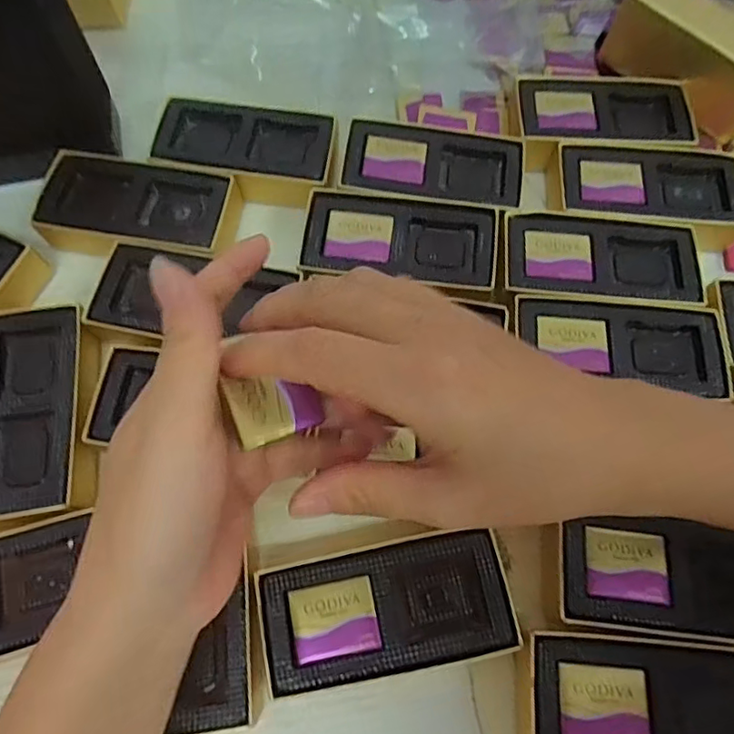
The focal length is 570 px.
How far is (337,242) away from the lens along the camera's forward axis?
336 millimetres

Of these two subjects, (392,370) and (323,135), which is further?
(323,135)

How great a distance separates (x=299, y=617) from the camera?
0.858 ft

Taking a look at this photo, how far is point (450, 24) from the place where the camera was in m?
0.435

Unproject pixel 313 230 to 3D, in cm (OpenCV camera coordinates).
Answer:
(-3.2, -8.2, 33.8)

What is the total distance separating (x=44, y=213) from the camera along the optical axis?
345 millimetres

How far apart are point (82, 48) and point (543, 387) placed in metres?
0.349

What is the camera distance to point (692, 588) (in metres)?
0.267

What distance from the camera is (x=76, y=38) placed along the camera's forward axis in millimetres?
340

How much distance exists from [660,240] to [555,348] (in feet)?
0.338

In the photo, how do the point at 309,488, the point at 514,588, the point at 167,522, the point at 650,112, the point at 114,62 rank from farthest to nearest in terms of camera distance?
the point at 114,62, the point at 650,112, the point at 514,588, the point at 309,488, the point at 167,522

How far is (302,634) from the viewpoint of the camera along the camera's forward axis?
25.9cm

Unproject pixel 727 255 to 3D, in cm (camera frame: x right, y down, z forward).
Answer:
(23.5, -7.3, 36.9)

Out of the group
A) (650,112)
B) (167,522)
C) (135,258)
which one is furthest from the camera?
(650,112)

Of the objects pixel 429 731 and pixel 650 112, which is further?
pixel 650 112

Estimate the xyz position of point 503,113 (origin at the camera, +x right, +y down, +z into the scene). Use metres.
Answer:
(0.097, -0.180, 0.400)

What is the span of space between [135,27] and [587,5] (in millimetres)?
351

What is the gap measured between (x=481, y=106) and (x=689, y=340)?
215mm

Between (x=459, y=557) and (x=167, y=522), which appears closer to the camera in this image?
(x=167, y=522)

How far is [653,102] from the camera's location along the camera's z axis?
0.383m

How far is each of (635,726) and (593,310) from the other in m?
0.203

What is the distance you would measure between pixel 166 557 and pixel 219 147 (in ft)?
0.938

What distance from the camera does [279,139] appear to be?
36.6cm
